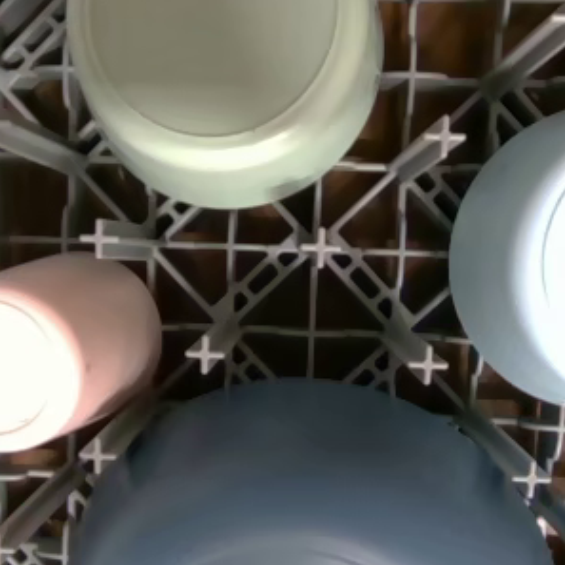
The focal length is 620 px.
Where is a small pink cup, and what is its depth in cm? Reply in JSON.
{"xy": [37, 347], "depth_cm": 19.5}
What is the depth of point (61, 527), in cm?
30.6
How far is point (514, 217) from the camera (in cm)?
20.5
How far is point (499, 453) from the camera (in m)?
0.23
